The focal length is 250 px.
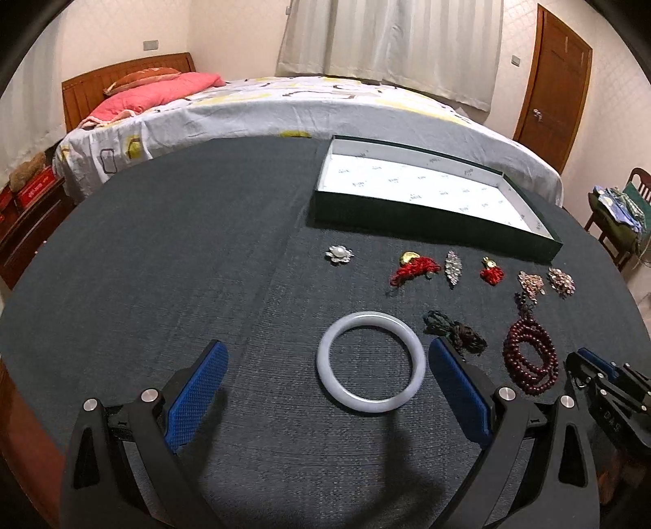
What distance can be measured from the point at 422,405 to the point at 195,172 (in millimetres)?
423

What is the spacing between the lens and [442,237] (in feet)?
0.794

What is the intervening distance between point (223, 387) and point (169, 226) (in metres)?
0.196

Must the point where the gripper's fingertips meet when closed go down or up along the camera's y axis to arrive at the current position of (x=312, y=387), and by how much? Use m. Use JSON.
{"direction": "down", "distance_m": 0.033}

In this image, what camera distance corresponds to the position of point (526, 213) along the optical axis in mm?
298

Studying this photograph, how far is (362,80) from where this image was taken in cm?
140.9

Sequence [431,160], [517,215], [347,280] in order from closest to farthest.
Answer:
1. [347,280]
2. [517,215]
3. [431,160]

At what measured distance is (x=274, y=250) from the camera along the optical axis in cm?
21.5

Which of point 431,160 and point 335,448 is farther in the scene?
point 431,160

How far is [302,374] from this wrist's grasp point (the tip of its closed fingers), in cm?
3.3

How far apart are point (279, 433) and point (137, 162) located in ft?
2.844

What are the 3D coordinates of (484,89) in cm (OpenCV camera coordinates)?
(121.2, -142.7, 125.8)

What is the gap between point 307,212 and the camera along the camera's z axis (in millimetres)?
260

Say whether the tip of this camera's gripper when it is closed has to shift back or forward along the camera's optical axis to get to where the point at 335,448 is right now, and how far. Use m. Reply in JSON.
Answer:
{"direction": "back", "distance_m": 0.019}

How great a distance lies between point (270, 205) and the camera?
0.267 metres

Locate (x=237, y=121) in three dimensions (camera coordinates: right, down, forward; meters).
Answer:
(-0.234, -0.389, 0.525)

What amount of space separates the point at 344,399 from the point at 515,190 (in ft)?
1.407

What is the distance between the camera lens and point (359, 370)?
14.6cm

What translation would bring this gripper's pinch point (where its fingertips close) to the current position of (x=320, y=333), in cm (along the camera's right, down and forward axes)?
(-0.5, 0.6, 3.2)

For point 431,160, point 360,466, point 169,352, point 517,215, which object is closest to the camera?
point 360,466

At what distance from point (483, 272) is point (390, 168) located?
0.229 m

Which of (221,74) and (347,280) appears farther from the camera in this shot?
(221,74)

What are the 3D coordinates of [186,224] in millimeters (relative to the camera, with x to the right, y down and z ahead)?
(-155, -52, 237)

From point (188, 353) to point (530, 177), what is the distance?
0.837 metres

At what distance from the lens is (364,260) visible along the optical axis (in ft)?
0.703

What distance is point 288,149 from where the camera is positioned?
41.9cm

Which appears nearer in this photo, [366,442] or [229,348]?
[366,442]
